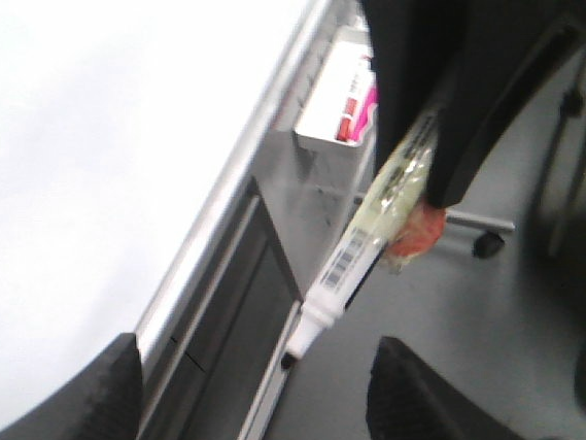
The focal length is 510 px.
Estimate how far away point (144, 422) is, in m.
0.454
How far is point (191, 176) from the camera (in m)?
0.405
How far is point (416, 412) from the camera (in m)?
0.089
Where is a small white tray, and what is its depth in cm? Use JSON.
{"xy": [334, 103], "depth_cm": 65.2}
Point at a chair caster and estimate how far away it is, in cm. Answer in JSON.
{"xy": [485, 244], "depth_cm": 121.2}
